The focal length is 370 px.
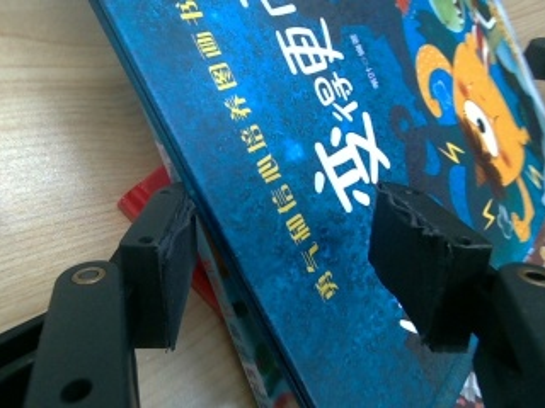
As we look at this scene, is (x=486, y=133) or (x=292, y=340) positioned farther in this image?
(x=486, y=133)

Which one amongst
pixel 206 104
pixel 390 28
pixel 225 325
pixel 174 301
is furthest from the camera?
pixel 390 28

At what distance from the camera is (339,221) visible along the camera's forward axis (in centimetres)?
12.7

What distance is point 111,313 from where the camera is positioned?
5.7cm

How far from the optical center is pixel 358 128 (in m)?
0.15

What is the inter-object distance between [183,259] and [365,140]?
3.93 inches

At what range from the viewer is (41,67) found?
125mm

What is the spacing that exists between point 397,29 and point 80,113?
6.07 inches

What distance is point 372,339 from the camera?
0.12 meters

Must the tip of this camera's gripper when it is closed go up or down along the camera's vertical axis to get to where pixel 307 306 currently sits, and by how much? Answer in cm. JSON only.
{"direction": "down", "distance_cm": 2.7}

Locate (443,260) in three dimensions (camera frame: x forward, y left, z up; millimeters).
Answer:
(75, -34, -11)

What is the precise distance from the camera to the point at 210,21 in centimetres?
10.7

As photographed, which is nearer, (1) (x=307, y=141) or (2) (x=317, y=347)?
(2) (x=317, y=347)

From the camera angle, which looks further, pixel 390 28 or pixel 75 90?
pixel 390 28

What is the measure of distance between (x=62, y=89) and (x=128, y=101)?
0.92 inches

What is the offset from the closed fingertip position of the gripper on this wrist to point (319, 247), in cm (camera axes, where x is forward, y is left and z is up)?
(0.3, -1.2, -1.1)

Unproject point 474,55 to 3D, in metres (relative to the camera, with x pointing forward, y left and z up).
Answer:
(0.234, -0.124, 0.092)

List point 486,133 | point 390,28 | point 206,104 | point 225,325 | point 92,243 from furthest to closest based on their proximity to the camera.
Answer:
point 486,133 → point 390,28 → point 225,325 → point 92,243 → point 206,104

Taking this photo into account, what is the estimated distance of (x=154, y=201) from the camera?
8.7cm

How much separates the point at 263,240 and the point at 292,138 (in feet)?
0.12

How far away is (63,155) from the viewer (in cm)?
12.4

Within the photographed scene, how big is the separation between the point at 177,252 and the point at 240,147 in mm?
38

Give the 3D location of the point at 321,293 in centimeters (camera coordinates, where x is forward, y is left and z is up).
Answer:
(11.0, -1.4, -2.6)

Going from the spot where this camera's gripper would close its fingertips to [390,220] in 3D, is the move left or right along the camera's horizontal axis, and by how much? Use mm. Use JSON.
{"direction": "right", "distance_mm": 27}

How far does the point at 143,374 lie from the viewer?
0.417 ft

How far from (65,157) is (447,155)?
0.17 metres

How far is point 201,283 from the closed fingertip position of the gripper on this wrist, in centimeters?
4.8
